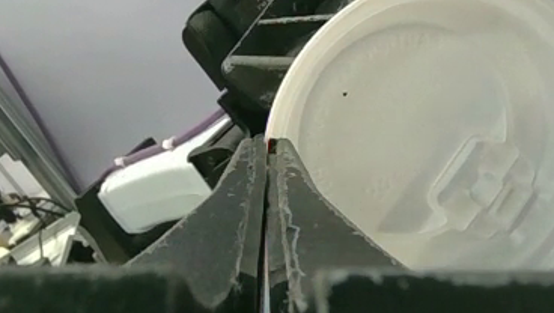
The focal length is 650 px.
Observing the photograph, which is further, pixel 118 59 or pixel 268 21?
pixel 118 59

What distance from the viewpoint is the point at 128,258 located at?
598 mm

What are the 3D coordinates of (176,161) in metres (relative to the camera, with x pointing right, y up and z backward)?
(-0.072, -0.003, -0.470)

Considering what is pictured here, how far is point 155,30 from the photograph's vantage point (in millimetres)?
845

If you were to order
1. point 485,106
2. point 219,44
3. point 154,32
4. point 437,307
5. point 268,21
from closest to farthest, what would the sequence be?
1. point 437,307
2. point 485,106
3. point 268,21
4. point 219,44
5. point 154,32

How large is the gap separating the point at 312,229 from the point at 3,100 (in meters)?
0.865

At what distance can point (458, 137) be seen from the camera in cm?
14.9

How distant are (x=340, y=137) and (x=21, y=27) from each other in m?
0.808

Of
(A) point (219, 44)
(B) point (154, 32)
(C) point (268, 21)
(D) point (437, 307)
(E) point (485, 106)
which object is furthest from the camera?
(B) point (154, 32)

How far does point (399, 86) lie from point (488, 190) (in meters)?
0.031

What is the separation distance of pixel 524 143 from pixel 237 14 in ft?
0.719

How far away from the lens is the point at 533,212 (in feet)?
0.486

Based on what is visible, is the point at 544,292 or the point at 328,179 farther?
the point at 328,179

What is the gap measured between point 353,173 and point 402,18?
0.122 ft

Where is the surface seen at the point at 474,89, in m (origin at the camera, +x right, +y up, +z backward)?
(0.045, 0.015, -0.147)

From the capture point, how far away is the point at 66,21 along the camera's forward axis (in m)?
0.849

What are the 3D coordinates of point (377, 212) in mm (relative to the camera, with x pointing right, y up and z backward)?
(23, -13, -154)

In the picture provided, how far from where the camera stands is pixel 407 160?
0.498ft

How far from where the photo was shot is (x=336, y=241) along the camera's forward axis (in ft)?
0.286

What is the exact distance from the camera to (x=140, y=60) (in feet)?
2.826

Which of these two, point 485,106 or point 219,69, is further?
point 219,69

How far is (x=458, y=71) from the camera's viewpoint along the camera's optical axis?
5.77 inches

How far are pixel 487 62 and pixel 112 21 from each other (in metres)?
0.765
